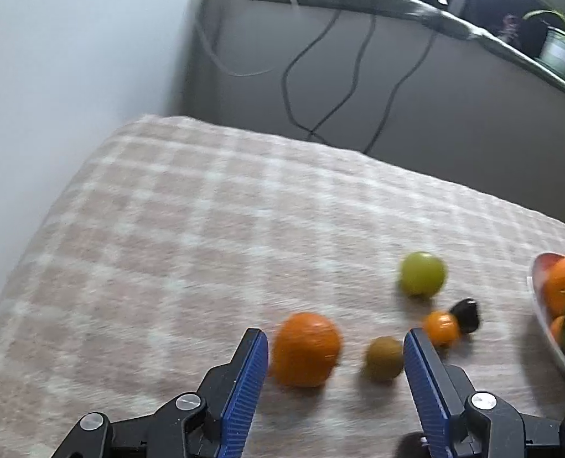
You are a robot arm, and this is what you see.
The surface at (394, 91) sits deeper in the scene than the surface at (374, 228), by 284 millimetres.
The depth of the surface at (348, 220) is 279 millimetres.
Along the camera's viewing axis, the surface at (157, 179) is 267 millimetres out.
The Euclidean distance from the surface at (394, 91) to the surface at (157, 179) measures 472 millimetres.
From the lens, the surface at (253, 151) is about 324 millimetres away.
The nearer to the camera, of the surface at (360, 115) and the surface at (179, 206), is the surface at (179, 206).
